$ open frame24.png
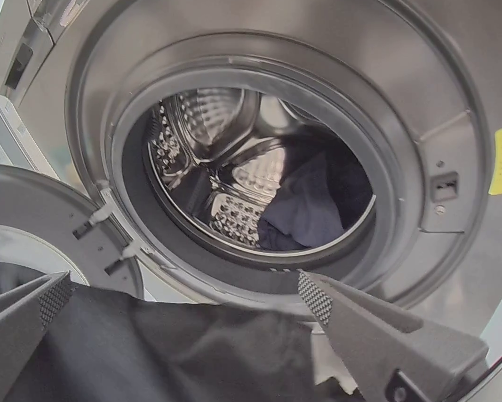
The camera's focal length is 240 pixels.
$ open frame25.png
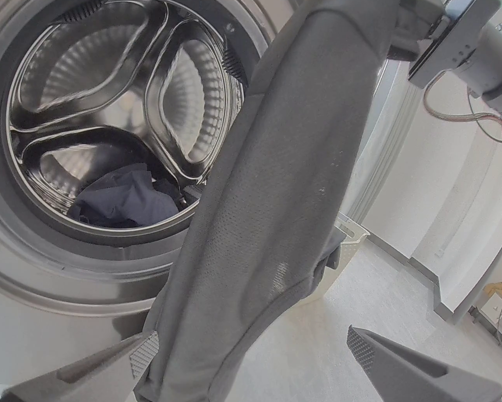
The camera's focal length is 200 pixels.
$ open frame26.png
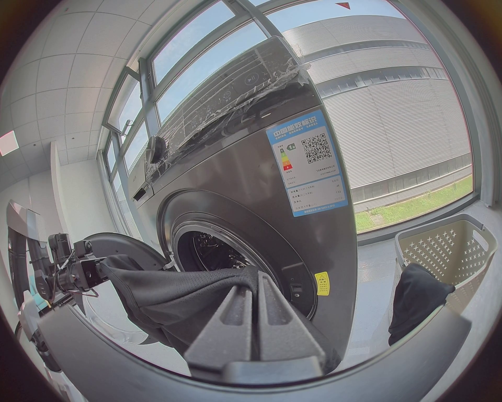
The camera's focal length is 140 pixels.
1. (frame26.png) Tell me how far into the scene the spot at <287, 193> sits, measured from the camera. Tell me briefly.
Looks like 0.159 metres.
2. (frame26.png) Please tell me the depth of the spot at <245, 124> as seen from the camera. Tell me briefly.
0.152 metres.
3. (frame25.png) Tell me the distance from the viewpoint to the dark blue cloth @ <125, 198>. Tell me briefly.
Estimated at 0.303 metres.
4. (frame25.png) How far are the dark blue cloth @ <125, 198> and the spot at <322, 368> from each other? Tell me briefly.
Approximately 0.677 metres.
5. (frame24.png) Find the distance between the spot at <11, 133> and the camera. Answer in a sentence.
It's about 1.505 metres away.
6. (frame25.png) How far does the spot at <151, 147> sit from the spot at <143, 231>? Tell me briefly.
0.234 metres or so.
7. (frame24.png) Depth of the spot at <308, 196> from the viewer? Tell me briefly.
Approximately 0.405 metres.
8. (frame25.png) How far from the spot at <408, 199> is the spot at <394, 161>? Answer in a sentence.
That's roughly 0.432 metres.
